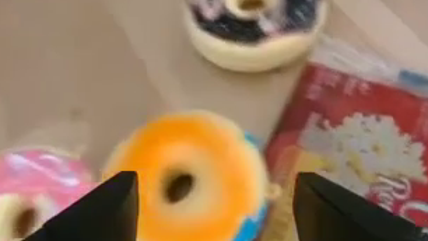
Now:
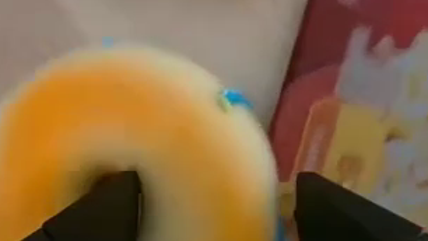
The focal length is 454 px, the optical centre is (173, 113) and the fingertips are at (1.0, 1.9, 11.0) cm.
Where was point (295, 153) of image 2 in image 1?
[273, 170]
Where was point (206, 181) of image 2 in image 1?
[228, 173]
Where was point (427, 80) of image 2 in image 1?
[347, 142]
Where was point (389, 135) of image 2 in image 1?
[324, 168]
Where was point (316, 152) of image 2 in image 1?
[284, 172]
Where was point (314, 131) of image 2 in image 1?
[284, 161]
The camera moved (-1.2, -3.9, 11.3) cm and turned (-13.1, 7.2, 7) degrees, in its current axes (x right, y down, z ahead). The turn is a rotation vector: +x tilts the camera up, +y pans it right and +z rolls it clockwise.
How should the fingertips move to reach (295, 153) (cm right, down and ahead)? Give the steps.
Same point in image 1: (273, 170)
Lens distortion: small
With the camera's turn undone = (273, 170) rotated by (13.1, -7.2, -7) degrees = (214, 57)
Parallax in y = 57 - 153 = -96 px
Pixels from centre = 57 - 113 = -56 px
Depth = (focal length · move down - pixels from centre · move ahead) / parallax = (454 · (-3.9) - (-56) · 11.3) / (-96) = (-1770.6 - (-632.8)) / (-96) = -1137.8 / (-96) = 11.9 cm
Right of the camera = (x - centre x) · depth / focal length = (295 - 173) · 11.9 / 454 = 3.2 cm
Down from the camera = (y - centre y) · depth / focal length = (153 - 113) · 11.9 / 454 = 1.0 cm
From the fingertips = (right, down, depth) - fingertips = (3.2, 1.0, 11.9) - (1.0, 1.9, 11.0) = (2.2, -0.9, 0.9) cm
Is that point where the fingertips would close? maybe
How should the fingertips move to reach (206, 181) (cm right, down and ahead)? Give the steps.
Same point in image 1: (228, 173)
Lens distortion: small
With the camera's turn undone = (228, 173) rotated by (13.1, -7.2, -7) degrees = (171, 65)
Parallax in y = 65 - 181 = -116 px
Pixels from centre = 65 - 113 = -48 px
Depth = (focal length · move down - pixels from centre · move ahead) / parallax = (454 · (-3.9) - (-48) · 11.3) / (-116) = (-1770.6 - (-542.4)) / (-116) = -1228.2 / (-116) = 10.6 cm
Right of the camera = (x - centre x) · depth / focal length = (206 - 173) · 10.6 / 454 = 0.8 cm
Down from the camera = (y - centre y) · depth / focal length = (181 - 113) · 10.6 / 454 = 1.6 cm
From the fingertips = (right, down, depth) - fingertips = (0.8, 1.6, 10.6) - (1.0, 1.9, 11.0) = (-0.2, -0.3, -0.4) cm
Is that point where the fingertips would close? yes
